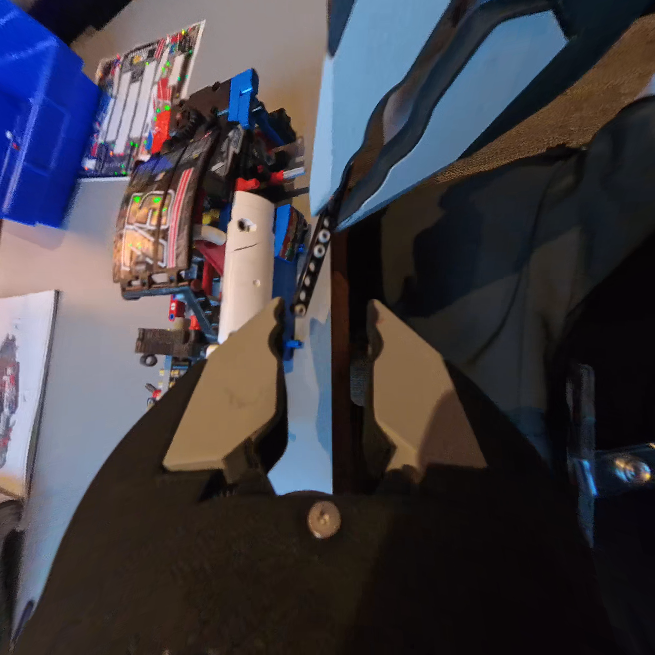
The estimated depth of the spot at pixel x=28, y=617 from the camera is 27.4 centimeters.
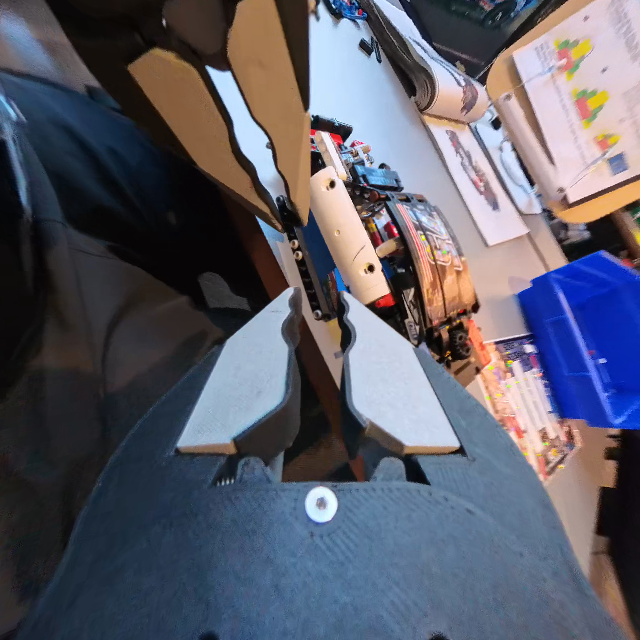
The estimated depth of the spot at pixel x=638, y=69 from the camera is 42.6 centimeters.
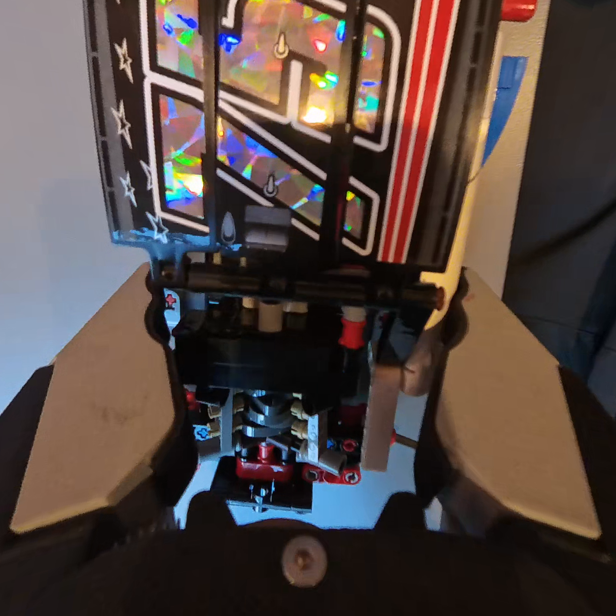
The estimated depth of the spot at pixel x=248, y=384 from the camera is 11.2 centimeters.
